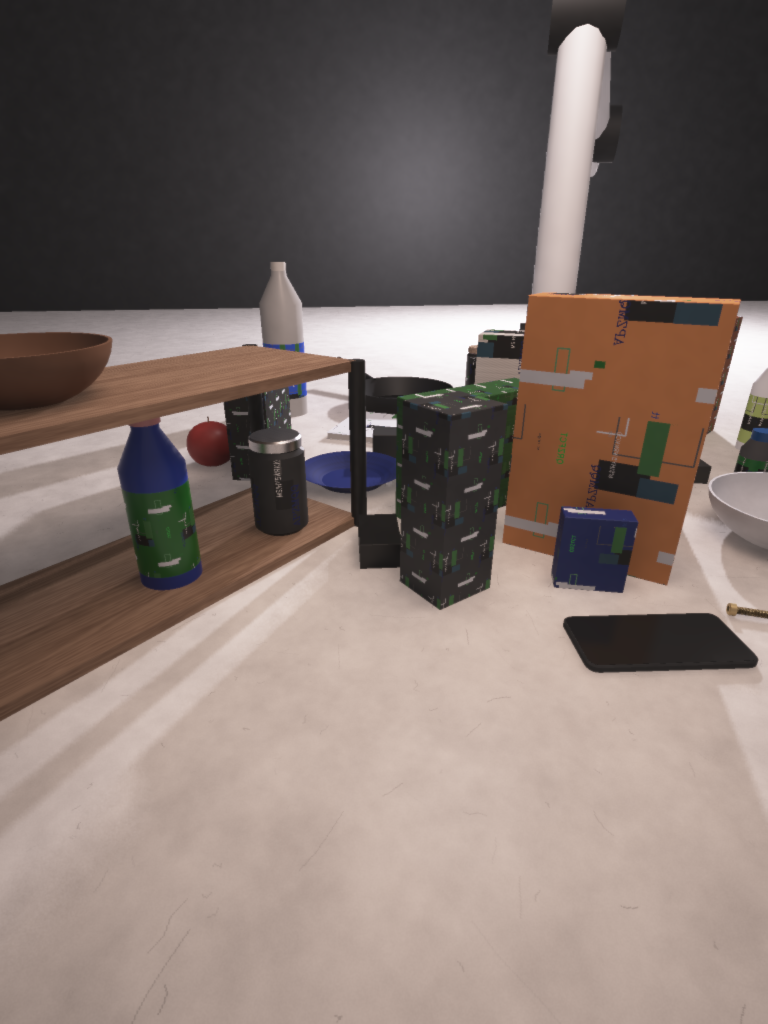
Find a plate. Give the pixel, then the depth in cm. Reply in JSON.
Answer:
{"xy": [339, 470], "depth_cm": 91.4}

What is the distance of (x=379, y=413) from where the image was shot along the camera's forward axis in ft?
3.95

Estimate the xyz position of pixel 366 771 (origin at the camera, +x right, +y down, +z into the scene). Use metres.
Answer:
(-0.012, 0.182, 0.389)

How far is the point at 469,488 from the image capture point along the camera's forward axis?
52.5 cm

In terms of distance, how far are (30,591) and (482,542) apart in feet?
1.53

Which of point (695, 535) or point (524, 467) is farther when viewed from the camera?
point (695, 535)

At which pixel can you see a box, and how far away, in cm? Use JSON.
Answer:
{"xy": [379, 541], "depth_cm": 63.1}

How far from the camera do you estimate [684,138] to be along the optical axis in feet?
12.08

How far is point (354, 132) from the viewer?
3.30 m

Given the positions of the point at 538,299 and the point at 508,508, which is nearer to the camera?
the point at 538,299

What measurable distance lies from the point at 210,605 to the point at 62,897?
11.23 inches

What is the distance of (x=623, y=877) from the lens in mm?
324

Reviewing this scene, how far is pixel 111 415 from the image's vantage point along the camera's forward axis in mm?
437

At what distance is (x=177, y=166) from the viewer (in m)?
3.20

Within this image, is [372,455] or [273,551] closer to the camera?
[273,551]

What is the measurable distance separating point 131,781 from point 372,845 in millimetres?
172

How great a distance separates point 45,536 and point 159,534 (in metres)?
0.26

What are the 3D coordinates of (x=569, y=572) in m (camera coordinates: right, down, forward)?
(0.198, 0.065, 0.592)

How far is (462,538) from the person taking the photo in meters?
0.55
